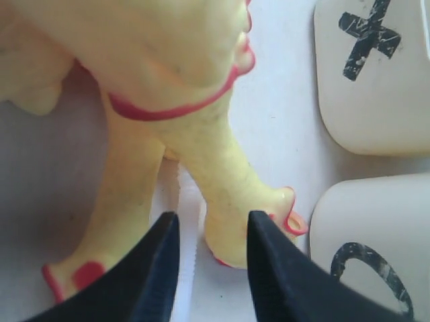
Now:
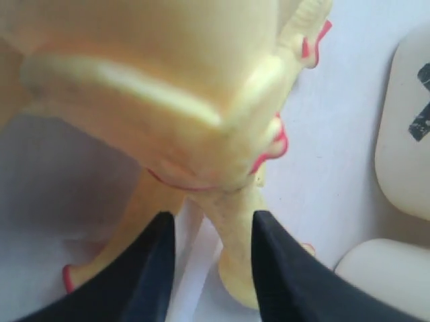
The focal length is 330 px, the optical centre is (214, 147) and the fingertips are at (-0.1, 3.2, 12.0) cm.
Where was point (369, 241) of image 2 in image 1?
[334, 186]
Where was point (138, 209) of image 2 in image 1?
[113, 184]
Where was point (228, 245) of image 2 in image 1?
[212, 199]
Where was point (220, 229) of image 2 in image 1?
[203, 180]
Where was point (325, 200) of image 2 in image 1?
[287, 155]
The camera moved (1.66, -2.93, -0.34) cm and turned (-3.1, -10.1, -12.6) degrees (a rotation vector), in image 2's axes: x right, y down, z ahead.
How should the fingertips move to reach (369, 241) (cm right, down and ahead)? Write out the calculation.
Match in image 1: (334, 186)
Lens distortion: small
Corrected for the turn = (334, 186) rotated by (3.1, 10.1, 12.6) degrees = (393, 204)
Disparity in y = 204 - 241 = -37 px
Pixels from centre = 204 - 147 = 57 px
Depth = (focal length * move down - pixels from centre * move ahead) / disparity = (330 * (-2.93) - 57 * (-0.34)) / (-37) = (-966.9 - (-19.38)) / (-37) = -947.52 / (-37) = 25.6 cm
Right of the camera = (x - centre x) * depth / focal length = (369 - 214) * 25.6 / 330 = 12.0 cm
Down from the camera = (y - centre y) * depth / focal length = (241 - 147) * 25.6 / 330 = 7.3 cm
Offset = (right, down, depth) - fingertips = (12.0, 7.3, 25.6) - (-0.1, 3.2, 12.0) = (12.1, 4.1, 13.6) cm
Would the fingertips close on that exact spot? no
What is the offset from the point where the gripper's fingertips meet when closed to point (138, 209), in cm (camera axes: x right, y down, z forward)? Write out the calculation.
Match in image 1: (113, 184)
Lens distortion: small
Corrected for the turn = (113, 184) rotated by (3.1, 10.1, 12.6) degrees = (170, 149)
Disparity in y = 149 - 209 = -60 px
Pixels from centre = 149 - 147 = 2 px
Depth = (focal length * move down - pixels from centre * move ahead) / disparity = (330 * (-2.93) - 2 * (-0.34)) / (-60) = (-966.9 - (-0.68)) / (-60) = -966.22 / (-60) = 16.1 cm
Right of the camera = (x - centre x) * depth / focal length = (138 - 214) * 16.1 / 330 = -3.7 cm
Down from the camera = (y - centre y) * depth / focal length = (209 - 147) * 16.1 / 330 = 3.0 cm
Offset = (right, down, depth) - fingertips = (-3.7, 3.0, 16.1) - (-0.1, 3.2, 12.0) = (-3.6, -0.2, 4.1) cm
Would the fingertips close on that exact spot? no
